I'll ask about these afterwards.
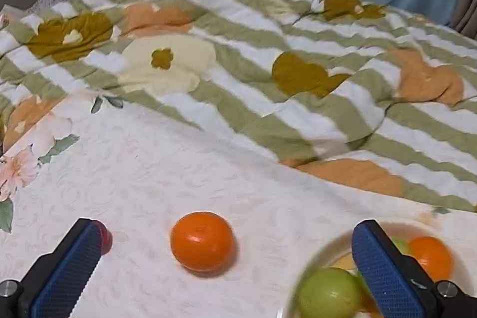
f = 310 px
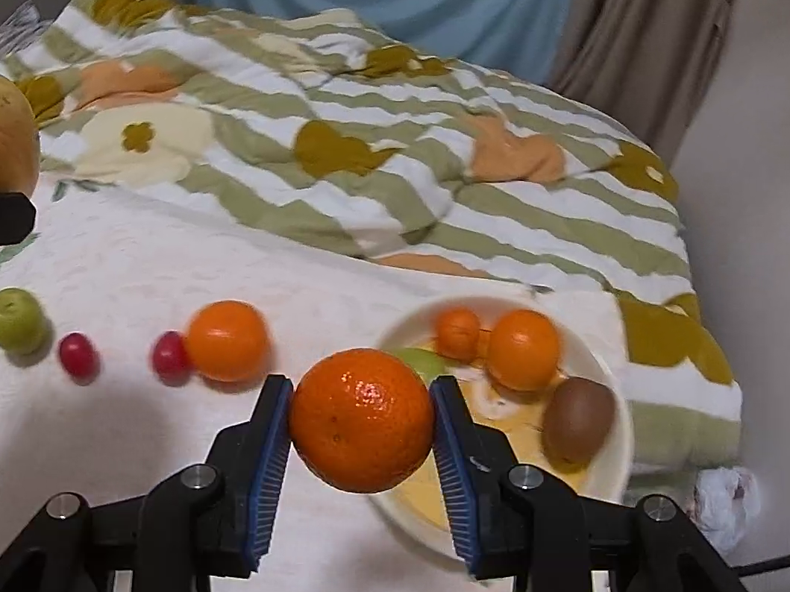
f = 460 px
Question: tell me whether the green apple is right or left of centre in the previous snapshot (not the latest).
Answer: right

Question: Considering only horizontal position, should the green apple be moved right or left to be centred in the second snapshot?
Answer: right

